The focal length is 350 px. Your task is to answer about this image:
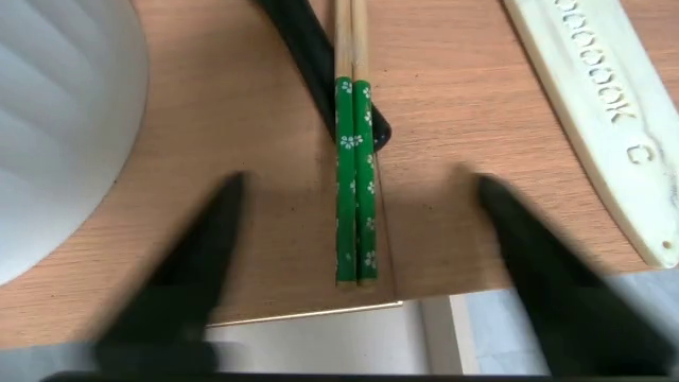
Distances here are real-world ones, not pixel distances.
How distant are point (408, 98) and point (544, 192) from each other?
0.066 m

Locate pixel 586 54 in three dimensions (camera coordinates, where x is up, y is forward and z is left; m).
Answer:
(0.058, 0.145, -0.106)

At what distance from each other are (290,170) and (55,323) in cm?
9.8

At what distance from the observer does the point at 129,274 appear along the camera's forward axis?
0.407 feet

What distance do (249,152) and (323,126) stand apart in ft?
0.102

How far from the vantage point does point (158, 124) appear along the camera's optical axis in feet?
0.459

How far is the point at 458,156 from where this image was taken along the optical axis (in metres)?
0.138

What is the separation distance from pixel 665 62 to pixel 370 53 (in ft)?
0.437

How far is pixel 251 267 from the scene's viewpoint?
0.408 feet

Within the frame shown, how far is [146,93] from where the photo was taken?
143 millimetres

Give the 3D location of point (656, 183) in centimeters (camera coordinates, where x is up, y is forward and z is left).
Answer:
(0.2, 12.9, -12.2)

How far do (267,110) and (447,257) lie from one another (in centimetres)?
9.1

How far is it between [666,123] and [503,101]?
0.064 meters

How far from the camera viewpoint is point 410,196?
132 mm

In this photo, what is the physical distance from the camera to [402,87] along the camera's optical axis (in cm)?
14.8

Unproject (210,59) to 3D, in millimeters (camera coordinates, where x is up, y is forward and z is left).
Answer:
(56, 148, 54)

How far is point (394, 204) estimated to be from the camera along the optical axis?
131 millimetres

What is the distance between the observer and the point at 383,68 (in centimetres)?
15.1
